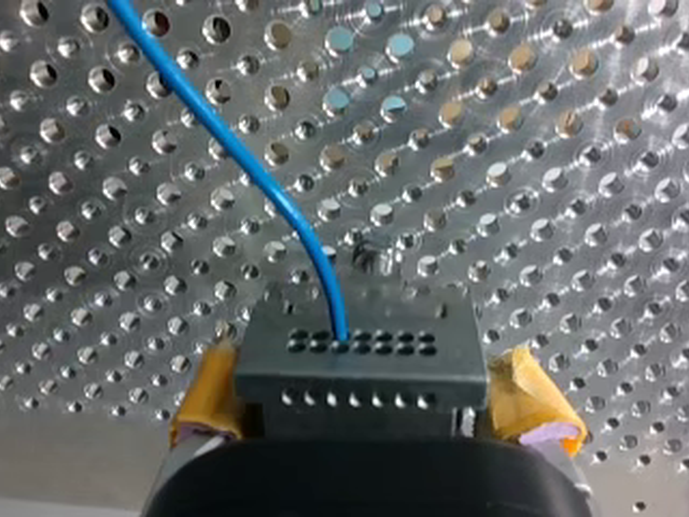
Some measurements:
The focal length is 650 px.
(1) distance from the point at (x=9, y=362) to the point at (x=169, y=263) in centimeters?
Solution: 9.4 cm.
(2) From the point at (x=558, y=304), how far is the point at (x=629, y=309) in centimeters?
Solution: 2.8 cm.
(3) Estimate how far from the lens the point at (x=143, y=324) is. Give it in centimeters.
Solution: 27.5 cm.
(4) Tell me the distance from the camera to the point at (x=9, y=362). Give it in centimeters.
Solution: 29.0 cm.
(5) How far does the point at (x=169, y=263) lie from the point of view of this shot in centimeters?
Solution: 26.0 cm.
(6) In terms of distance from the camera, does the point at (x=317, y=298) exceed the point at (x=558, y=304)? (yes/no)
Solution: No.
